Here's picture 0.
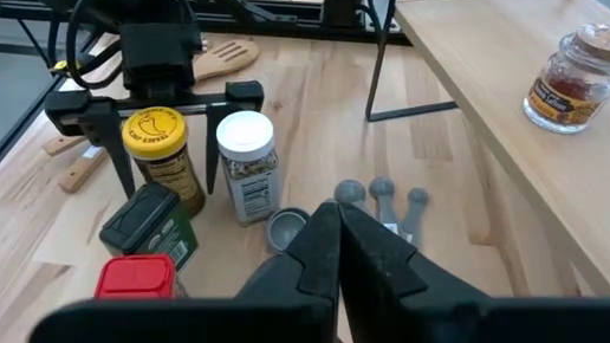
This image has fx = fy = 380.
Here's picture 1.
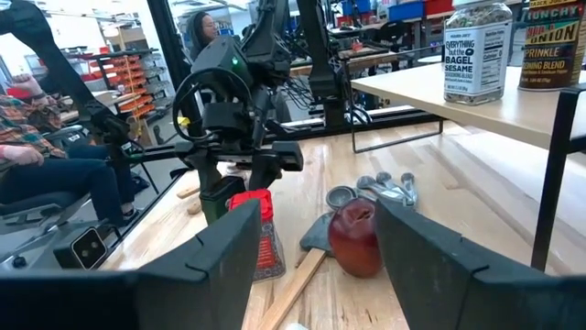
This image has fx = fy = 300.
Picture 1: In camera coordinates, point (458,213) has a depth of 376 mm.
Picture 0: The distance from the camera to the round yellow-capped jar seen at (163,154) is 289 mm.
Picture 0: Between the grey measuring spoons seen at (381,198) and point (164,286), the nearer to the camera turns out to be point (164,286).
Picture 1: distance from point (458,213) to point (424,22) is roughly 4029 mm
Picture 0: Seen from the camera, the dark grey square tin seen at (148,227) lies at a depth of 276 mm.
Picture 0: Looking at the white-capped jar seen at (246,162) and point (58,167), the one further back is point (58,167).
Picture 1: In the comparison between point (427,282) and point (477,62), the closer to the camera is point (427,282).
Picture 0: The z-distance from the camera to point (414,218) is 371 mm.
